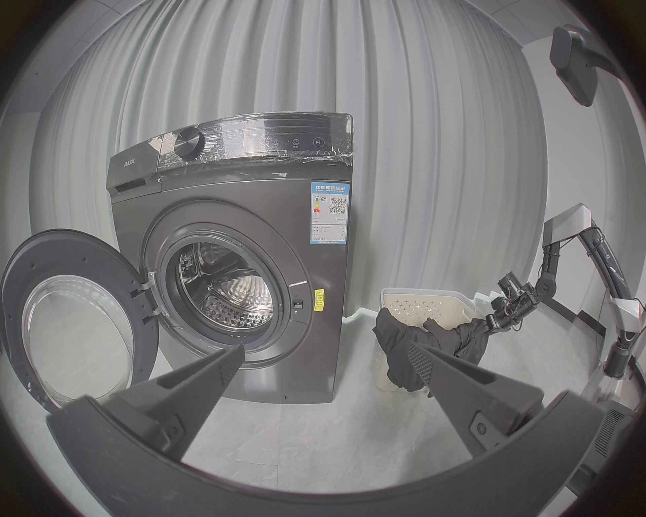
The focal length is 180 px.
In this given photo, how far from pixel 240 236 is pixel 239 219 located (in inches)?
1.31

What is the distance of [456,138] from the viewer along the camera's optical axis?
725mm

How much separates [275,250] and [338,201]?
150 mm

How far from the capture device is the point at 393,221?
0.875 m

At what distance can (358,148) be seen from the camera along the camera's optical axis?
2.357 feet

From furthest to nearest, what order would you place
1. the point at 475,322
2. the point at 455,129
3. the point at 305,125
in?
the point at 455,129 > the point at 475,322 > the point at 305,125

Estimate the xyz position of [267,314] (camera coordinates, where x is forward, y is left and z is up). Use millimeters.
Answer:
(559, 187, -189)

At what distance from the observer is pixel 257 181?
0.276 m

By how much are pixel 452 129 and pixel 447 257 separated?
77.9 centimetres

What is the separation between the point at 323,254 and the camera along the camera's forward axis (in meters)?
0.330

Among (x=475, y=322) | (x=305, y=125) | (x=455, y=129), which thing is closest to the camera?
(x=305, y=125)

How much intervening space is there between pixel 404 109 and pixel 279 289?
1.000 meters

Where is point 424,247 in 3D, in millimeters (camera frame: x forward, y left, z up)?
(912, -578, 59)

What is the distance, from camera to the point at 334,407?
20.54 inches

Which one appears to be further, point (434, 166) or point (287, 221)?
point (434, 166)

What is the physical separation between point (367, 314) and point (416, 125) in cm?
112.5

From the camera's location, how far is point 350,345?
82.5 cm

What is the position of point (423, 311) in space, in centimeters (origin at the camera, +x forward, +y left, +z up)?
(68.4, -44.3, -23.3)

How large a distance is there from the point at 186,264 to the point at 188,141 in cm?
50.1

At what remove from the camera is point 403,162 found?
2.494 ft

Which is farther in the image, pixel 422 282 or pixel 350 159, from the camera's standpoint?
pixel 422 282

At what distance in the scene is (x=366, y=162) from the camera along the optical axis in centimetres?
74.7

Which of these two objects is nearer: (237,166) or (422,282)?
(237,166)
